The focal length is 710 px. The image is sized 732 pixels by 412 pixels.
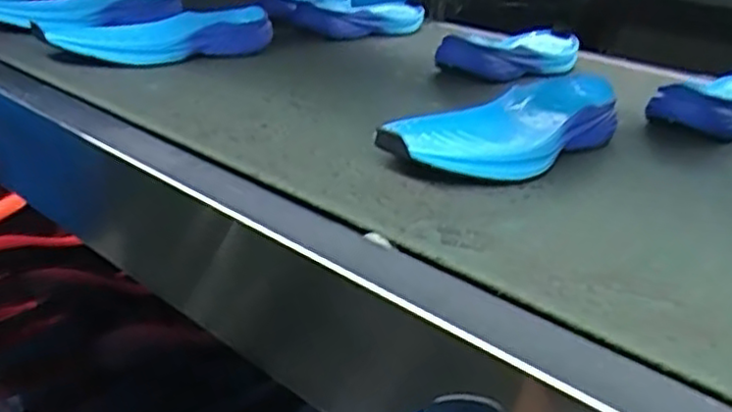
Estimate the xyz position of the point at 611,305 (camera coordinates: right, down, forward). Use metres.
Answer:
(0.129, 0.052, 0.372)

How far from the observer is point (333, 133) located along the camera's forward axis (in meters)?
0.591

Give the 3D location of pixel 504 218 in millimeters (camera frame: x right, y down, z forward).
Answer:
(92, 8, 467)

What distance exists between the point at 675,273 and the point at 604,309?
0.067m

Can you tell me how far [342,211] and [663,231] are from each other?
210mm

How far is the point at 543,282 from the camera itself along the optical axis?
389 mm

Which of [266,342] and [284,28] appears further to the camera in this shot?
[284,28]

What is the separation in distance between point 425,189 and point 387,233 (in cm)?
8.4

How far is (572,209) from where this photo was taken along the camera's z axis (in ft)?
1.631

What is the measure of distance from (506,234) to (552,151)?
15.0cm

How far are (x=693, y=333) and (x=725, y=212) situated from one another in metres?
0.199

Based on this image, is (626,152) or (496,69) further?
(496,69)

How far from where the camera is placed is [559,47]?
1007 mm

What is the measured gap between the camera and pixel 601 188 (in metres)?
0.543

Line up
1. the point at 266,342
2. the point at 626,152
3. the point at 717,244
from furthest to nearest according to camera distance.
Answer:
the point at 266,342
the point at 626,152
the point at 717,244

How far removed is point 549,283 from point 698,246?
0.410 feet

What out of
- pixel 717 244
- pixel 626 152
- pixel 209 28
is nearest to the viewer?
pixel 717 244

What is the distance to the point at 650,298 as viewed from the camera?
1.242 ft

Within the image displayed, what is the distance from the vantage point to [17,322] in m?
1.127

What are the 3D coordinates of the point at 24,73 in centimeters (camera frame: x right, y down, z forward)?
(-34.4, -13.4, 71.2)

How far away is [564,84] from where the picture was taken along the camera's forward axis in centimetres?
71.0

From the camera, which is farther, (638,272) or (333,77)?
(333,77)

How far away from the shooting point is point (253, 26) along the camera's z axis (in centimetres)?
87.2
